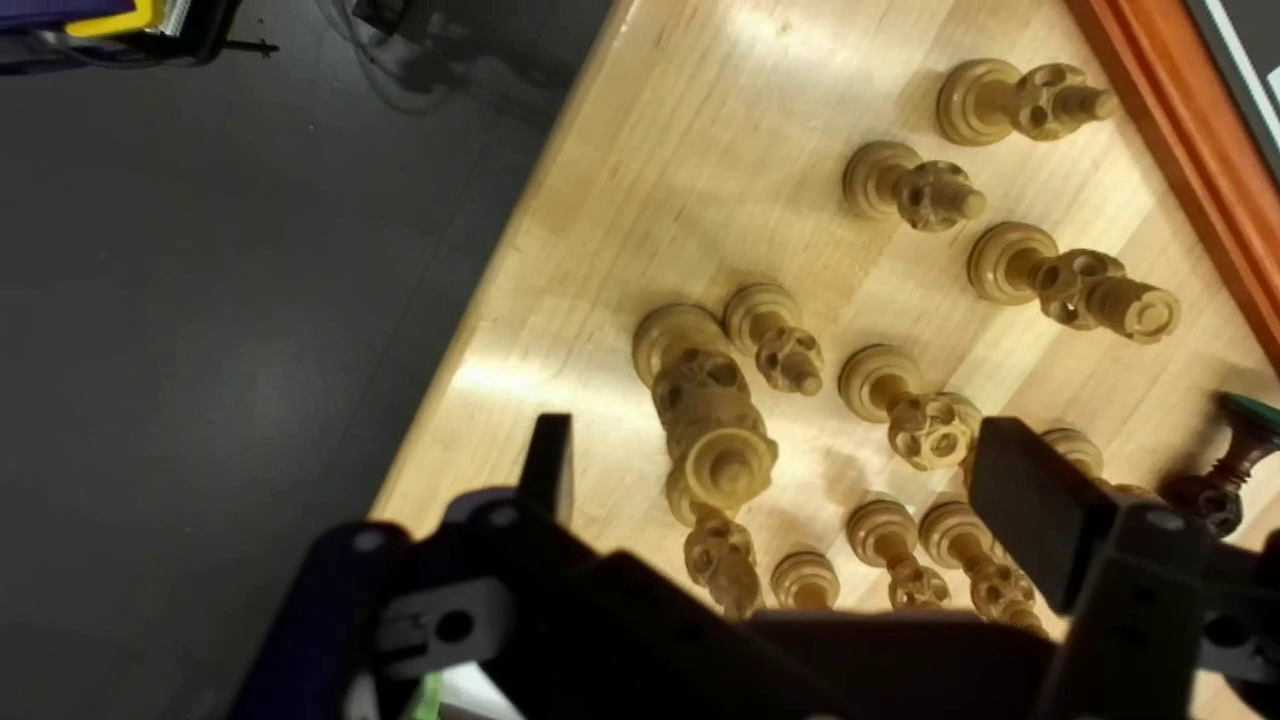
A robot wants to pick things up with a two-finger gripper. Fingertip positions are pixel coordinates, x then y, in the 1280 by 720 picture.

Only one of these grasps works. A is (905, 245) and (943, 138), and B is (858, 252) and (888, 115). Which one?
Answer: A

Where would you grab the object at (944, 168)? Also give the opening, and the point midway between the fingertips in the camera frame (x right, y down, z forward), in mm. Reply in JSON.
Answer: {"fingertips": [[828, 219], [1013, 163]], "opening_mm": 58, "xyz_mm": [86, -52, 226]}

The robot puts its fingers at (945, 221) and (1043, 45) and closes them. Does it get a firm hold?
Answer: No

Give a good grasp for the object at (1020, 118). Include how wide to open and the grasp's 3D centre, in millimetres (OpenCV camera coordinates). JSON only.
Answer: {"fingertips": [[1013, 28], [1051, 174]], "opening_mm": 45, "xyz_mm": [117, -76, 218]}

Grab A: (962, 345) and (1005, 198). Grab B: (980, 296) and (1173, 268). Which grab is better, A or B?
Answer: B

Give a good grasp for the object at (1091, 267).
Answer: [[1057, 358], [1096, 213]]

